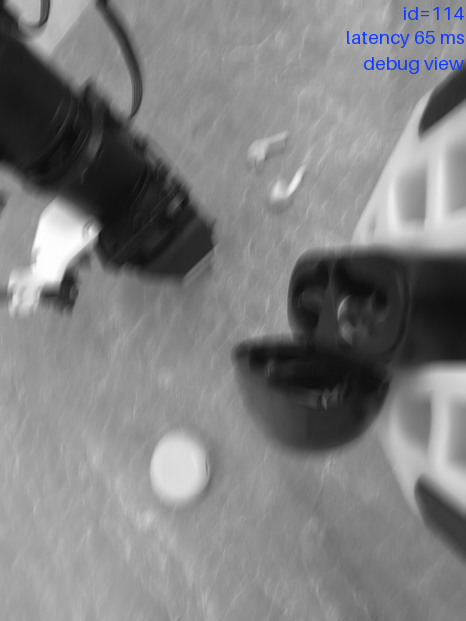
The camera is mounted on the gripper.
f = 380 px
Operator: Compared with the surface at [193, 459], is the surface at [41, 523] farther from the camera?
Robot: Yes
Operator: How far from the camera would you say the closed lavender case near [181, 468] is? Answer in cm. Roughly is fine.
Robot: 27
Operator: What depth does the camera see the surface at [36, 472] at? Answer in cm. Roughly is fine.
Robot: 38
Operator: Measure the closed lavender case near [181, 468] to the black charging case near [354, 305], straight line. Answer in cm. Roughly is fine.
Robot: 23
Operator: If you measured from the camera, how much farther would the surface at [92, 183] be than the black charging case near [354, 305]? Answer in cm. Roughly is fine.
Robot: 13
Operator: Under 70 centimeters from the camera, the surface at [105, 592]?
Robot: Yes
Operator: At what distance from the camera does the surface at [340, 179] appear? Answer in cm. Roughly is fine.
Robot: 28
